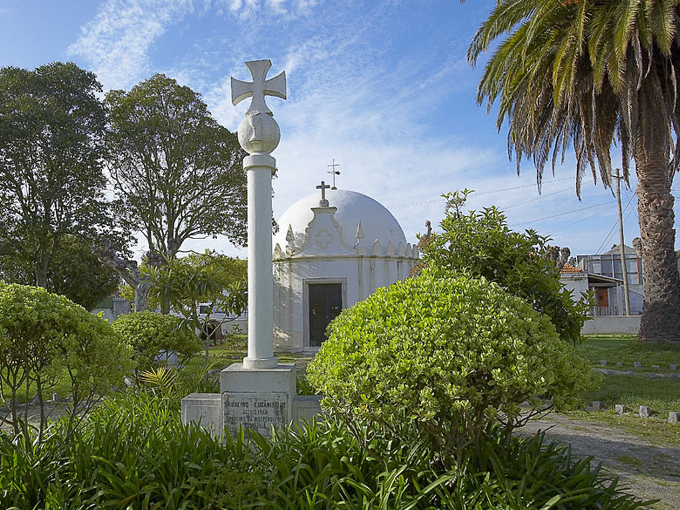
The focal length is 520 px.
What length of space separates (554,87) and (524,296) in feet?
24.0

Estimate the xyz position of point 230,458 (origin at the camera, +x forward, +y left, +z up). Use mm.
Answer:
(4199, 884, -1647)

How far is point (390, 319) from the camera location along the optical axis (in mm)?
3916

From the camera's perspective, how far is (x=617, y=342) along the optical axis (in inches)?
731

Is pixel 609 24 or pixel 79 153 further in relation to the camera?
pixel 79 153

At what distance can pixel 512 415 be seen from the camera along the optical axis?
3471 mm

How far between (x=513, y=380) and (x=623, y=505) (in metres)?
1.16

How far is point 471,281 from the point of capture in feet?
14.0

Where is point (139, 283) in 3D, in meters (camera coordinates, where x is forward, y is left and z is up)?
(17.64, 6.80, -0.98)

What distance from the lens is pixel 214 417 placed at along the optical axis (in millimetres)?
5535

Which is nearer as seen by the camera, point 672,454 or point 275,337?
point 672,454

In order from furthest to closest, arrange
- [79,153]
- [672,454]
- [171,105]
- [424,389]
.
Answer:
[171,105]
[79,153]
[672,454]
[424,389]

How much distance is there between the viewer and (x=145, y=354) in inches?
317

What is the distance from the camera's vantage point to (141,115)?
21.1 m

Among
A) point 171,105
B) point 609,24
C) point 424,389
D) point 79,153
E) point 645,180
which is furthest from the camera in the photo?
point 171,105

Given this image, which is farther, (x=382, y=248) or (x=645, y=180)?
(x=382, y=248)

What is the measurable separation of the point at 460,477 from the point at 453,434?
28 centimetres

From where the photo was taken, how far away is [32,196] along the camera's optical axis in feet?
56.9

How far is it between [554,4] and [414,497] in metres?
10.8

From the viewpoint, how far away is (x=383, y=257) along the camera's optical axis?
59.8ft

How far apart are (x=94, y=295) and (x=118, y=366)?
21239mm

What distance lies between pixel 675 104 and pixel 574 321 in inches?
344

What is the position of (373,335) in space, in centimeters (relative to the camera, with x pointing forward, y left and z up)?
(379, -25, -59)
